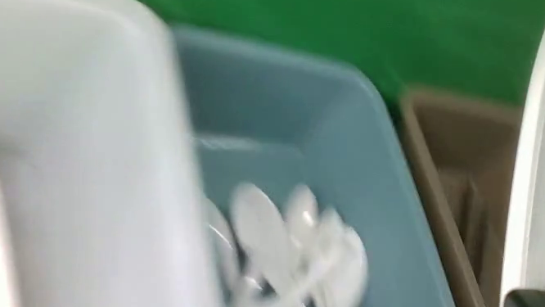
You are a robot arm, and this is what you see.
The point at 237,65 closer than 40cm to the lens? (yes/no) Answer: no
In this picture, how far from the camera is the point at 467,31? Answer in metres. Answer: Roughly 0.623m from the viewpoint.
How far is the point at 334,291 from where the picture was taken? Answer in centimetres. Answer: 60.0cm.
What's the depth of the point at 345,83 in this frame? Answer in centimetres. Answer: It's about 62.4cm away.
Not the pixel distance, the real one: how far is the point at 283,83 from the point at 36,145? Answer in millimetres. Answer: roughly 200mm
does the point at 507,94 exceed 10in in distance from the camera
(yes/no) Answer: yes
